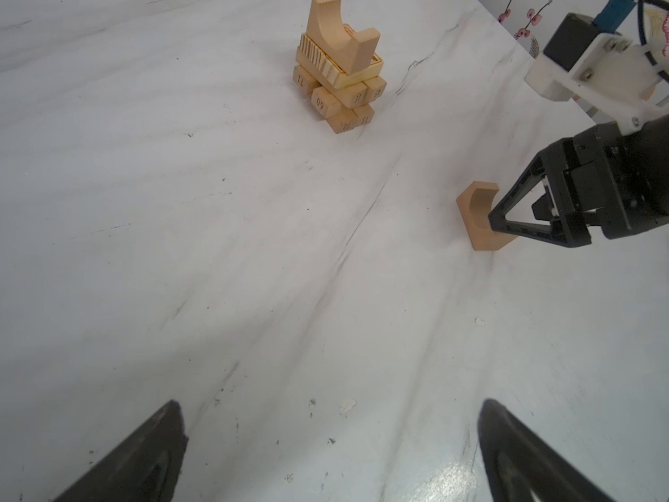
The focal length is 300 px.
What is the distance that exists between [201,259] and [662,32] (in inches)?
28.79

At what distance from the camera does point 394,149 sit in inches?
13.11

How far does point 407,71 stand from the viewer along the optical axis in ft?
1.35

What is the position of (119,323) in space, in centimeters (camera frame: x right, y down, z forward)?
(-13.5, 4.3, 19.0)

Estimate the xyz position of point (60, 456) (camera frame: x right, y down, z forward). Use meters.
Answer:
(-0.142, 0.100, 0.157)

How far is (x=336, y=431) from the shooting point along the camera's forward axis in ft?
0.65

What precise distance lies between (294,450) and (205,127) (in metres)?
0.26

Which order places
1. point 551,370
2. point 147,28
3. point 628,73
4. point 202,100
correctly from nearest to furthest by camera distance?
point 628,73
point 551,370
point 202,100
point 147,28

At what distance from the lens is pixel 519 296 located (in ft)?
0.96

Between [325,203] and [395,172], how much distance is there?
0.09m

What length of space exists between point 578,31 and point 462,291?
0.641 ft

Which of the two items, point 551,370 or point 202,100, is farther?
point 202,100

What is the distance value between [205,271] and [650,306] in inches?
18.22

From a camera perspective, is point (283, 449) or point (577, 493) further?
point (283, 449)

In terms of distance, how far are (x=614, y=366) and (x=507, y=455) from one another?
0.30 meters

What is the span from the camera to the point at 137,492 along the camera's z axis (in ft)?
0.25

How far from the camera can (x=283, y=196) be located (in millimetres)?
265

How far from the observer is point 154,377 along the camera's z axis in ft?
0.60

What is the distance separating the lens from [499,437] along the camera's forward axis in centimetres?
8.5

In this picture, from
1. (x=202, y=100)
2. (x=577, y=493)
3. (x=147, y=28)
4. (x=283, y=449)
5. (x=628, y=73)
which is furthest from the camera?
(x=147, y=28)

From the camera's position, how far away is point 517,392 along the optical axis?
247mm

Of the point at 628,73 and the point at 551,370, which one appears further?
the point at 551,370

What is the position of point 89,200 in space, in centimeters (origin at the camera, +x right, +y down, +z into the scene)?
(-17.8, -3.4, 21.7)
